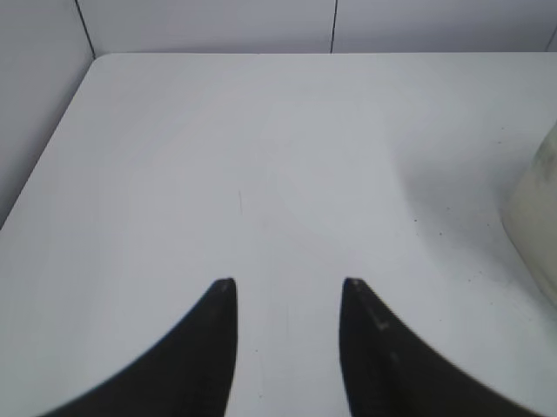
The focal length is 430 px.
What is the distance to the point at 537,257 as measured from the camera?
1.314 feet

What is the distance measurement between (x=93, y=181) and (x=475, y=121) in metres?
0.495

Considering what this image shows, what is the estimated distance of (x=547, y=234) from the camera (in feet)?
1.237

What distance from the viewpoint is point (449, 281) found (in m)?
0.411

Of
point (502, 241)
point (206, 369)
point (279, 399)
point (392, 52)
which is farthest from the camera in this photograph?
point (392, 52)

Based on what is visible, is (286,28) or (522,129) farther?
(286,28)

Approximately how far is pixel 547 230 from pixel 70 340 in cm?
42.3

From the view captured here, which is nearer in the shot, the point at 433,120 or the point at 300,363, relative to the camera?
the point at 300,363

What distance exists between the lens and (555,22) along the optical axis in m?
0.728

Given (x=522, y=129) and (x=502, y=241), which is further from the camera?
(x=522, y=129)

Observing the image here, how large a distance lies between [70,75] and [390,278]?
55.0cm

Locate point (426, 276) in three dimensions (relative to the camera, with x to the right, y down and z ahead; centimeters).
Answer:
(14.2, 7.9, 41.4)

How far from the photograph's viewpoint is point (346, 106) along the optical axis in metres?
0.605

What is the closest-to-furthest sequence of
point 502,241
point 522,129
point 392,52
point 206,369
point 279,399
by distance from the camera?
point 206,369
point 279,399
point 502,241
point 522,129
point 392,52

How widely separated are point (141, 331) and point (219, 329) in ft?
1.032

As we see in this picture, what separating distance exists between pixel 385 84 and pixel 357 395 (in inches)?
23.66

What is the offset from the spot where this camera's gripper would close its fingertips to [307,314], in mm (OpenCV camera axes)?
(24, 73, 267)

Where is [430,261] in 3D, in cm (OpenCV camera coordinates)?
(15.1, 6.6, 42.7)

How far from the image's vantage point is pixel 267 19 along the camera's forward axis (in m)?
0.705

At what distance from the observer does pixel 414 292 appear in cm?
40.2

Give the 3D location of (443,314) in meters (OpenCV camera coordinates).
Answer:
(0.148, 0.108, 0.387)

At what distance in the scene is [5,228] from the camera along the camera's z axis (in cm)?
45.4

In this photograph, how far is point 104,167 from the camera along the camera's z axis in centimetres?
51.8

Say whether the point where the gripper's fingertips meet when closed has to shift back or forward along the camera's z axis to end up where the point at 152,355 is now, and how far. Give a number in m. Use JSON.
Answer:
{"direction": "back", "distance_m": 0.041}

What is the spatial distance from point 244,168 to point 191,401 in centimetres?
45.5

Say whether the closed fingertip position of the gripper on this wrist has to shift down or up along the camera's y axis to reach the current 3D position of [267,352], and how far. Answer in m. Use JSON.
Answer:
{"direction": "down", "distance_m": 0.098}

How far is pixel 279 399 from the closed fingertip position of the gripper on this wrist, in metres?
0.250
